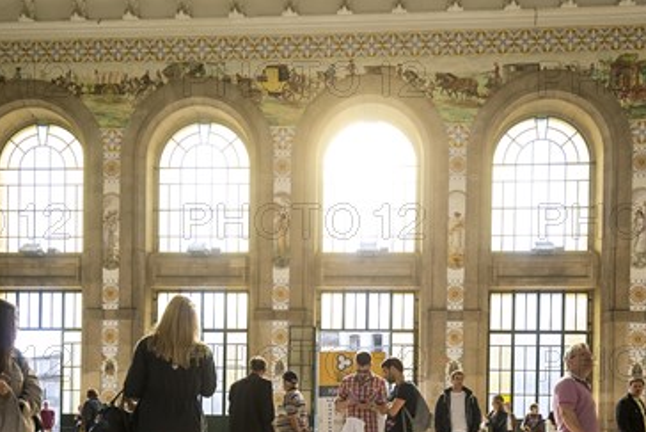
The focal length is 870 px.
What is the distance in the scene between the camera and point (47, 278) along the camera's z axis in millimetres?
19184

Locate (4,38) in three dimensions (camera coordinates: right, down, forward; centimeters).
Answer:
(-690, -383, 1951)

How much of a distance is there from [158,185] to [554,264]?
8759mm

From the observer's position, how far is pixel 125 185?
18894 millimetres

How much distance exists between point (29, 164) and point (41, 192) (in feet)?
2.35

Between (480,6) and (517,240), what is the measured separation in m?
4.99

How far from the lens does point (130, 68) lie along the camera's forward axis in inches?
755

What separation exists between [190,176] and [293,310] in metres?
3.89

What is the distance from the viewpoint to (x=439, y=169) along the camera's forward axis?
59.7ft

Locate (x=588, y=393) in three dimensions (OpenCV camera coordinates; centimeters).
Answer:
(245, 164, 791)

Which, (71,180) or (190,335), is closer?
(190,335)

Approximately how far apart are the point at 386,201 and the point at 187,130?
185 inches

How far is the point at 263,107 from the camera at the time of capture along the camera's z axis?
18772 millimetres

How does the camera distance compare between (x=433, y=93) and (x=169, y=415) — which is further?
(x=433, y=93)

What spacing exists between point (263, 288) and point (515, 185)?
229 inches

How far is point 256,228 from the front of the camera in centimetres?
1862

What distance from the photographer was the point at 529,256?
18.2m

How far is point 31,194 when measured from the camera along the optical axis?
20.0 m

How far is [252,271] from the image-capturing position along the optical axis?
18.5 meters

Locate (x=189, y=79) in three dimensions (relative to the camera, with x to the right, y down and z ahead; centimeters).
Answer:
(-285, -290, 1900)

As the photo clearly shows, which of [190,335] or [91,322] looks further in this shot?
[91,322]
